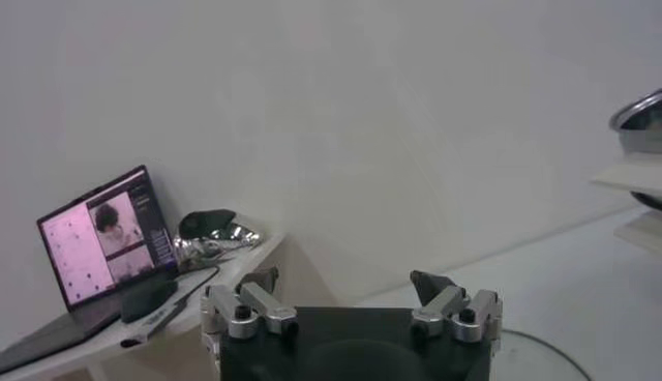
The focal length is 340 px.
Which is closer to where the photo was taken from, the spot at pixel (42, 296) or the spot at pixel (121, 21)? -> spot at pixel (121, 21)
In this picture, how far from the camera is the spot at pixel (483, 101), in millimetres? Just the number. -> 620
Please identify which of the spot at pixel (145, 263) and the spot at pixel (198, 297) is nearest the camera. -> spot at pixel (198, 297)
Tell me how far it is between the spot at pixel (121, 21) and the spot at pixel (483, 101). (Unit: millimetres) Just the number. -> 786
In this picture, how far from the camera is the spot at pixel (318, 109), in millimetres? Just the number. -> 688
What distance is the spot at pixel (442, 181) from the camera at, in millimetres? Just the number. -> 663
